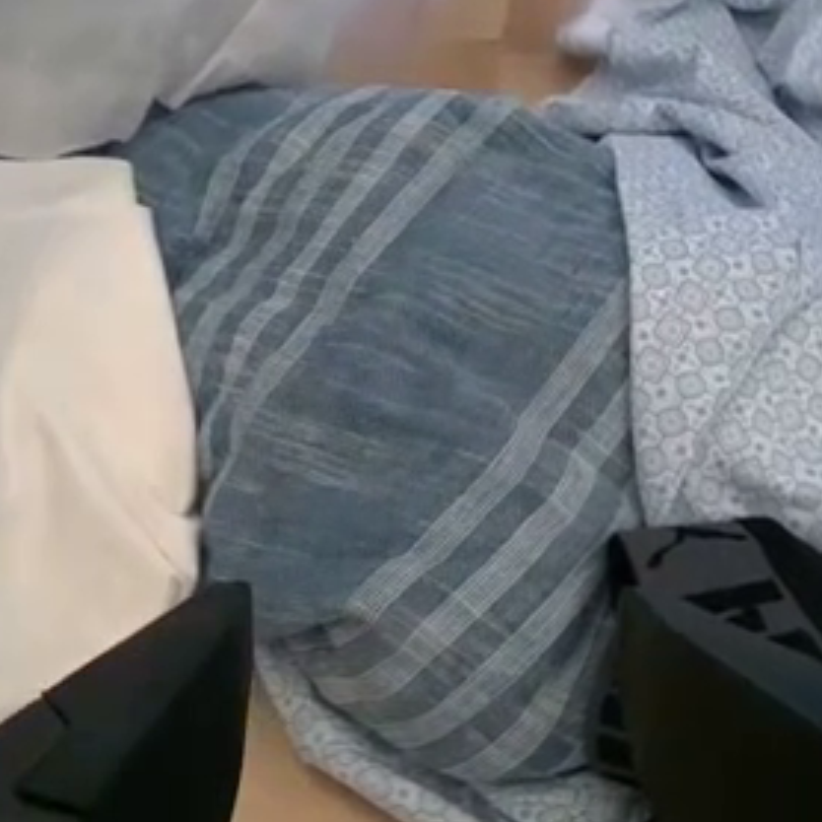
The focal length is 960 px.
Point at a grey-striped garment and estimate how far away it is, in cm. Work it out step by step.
Position in the image: (391, 243)
Endpoints: (205, 518), (628, 450)
Span in pixels = √((628 − 205)² + (518 − 450)²) = 428 px
Actual span ≈ 10.6 cm
Distance = focal length × actual span ÷ span in pixels = 960 × 10.6 ÷ 428 = 23.8 cm
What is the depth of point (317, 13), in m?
0.327
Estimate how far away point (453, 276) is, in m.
0.247
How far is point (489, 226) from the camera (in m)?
0.256
